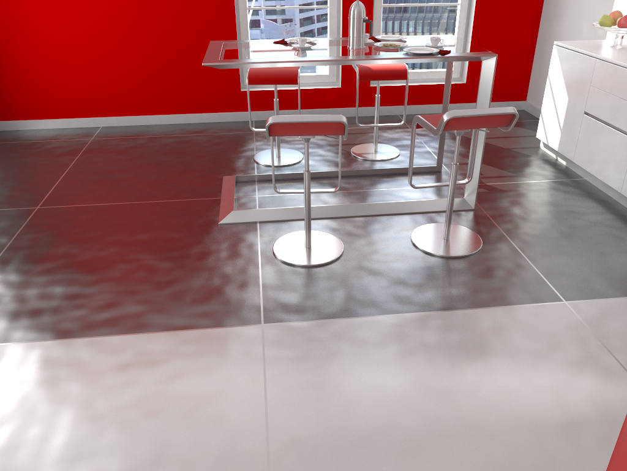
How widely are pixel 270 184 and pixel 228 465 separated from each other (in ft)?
8.09

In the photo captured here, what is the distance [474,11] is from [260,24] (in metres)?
2.08

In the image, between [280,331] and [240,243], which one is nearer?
[280,331]

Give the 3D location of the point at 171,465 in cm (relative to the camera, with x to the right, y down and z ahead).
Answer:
(-49, 79, 187)

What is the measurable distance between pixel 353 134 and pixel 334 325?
9.51 feet

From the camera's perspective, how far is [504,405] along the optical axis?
2100 mm

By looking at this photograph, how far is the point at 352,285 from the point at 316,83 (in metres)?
3.27

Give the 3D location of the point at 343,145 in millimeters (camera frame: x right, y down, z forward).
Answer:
(270, -803, 4828)

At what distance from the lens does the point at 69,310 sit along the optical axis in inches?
105

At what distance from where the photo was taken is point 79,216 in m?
3.60

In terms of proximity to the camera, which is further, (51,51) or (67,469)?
(51,51)

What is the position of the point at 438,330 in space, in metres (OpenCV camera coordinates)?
(0.58, 0.44, 2.51)

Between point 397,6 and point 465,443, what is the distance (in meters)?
4.48

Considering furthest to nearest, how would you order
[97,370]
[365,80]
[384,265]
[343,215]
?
[365,80], [343,215], [384,265], [97,370]

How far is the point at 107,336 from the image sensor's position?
249 centimetres

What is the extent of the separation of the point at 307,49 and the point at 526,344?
84.1 inches

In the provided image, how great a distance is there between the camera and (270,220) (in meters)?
3.50

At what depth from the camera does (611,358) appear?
91.7 inches

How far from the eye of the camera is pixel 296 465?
1.87 metres

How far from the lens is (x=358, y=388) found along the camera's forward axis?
219 centimetres

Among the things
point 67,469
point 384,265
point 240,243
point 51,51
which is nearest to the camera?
point 67,469

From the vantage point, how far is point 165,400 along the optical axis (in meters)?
2.14

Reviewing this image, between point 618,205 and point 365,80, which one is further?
point 365,80
